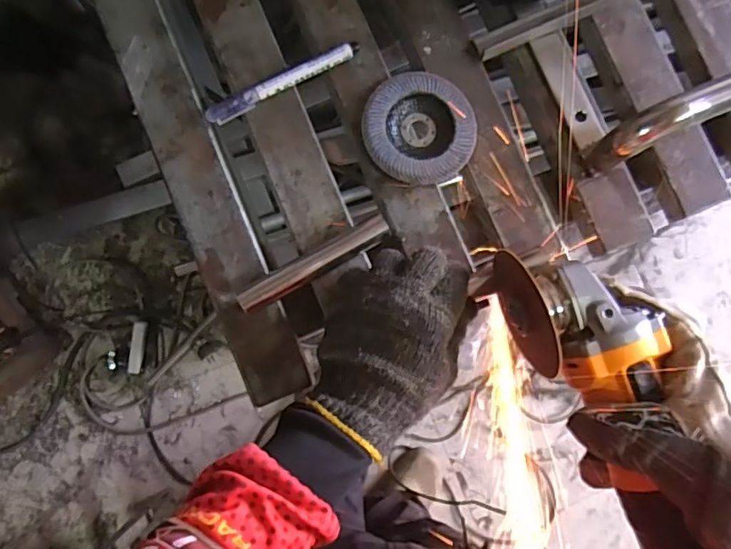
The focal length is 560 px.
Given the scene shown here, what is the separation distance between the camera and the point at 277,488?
0.325 m

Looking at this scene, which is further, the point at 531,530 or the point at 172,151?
the point at 531,530

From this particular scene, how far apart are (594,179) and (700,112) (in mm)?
90

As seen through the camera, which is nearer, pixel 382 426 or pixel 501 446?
pixel 382 426

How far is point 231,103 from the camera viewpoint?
43.9cm

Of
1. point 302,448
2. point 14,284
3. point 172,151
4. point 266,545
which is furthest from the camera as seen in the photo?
point 14,284

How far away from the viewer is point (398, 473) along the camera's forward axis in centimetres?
117.9

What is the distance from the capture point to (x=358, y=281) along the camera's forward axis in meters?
0.394

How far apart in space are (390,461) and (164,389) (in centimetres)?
50.3

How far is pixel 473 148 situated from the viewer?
0.449 metres

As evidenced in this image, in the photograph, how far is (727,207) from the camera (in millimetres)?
1298

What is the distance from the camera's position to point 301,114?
449mm

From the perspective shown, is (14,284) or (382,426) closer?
(382,426)

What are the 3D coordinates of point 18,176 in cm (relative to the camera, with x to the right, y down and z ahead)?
(-74.4, -21.0, 119.6)

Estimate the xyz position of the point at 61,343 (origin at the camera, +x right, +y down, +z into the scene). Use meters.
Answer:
(-0.644, 0.146, 1.183)

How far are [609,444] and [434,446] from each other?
2.994ft

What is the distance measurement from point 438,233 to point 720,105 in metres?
0.211

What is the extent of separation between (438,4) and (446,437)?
3.190ft

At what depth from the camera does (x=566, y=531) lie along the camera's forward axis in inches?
46.77

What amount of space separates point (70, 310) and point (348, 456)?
1.026 meters

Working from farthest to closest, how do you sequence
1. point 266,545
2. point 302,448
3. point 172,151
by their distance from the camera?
1. point 172,151
2. point 302,448
3. point 266,545

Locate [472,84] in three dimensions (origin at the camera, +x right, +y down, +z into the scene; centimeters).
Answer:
(8.8, -15.7, 46.0)

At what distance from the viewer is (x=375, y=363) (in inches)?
14.21
